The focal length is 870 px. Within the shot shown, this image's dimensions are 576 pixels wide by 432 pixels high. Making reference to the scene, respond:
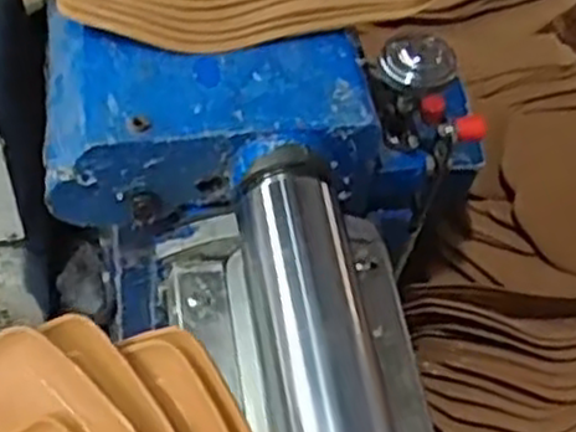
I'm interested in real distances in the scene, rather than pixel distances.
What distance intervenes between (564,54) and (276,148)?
42.5 cm

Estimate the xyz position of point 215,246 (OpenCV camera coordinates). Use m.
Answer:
(-0.042, 0.017, 0.495)

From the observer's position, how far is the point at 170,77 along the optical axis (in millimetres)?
465

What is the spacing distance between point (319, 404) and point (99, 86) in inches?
8.08

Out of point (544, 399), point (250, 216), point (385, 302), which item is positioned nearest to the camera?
point (250, 216)

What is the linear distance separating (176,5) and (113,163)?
9.7 centimetres

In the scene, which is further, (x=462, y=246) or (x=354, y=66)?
(x=462, y=246)

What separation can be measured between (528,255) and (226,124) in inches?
14.23

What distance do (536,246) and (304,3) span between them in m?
0.341

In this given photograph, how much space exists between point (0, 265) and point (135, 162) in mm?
200

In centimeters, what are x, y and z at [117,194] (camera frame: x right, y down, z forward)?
(-9.4, -1.2, 46.9)

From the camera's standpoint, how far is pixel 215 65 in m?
0.473

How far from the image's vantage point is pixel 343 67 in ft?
1.572

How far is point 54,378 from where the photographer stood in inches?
9.98

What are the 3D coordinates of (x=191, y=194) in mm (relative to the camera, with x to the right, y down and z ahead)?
(-54, -12, 479)

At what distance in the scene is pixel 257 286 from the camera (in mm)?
422

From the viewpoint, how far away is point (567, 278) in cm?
73.2

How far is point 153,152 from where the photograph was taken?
44.3 cm

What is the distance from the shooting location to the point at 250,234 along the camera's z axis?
44.0 cm

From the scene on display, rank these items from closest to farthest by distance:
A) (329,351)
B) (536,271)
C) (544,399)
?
(329,351)
(544,399)
(536,271)

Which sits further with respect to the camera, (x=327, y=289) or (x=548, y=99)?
(x=548, y=99)

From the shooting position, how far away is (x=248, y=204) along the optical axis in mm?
446

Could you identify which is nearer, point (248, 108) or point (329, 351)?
point (329, 351)
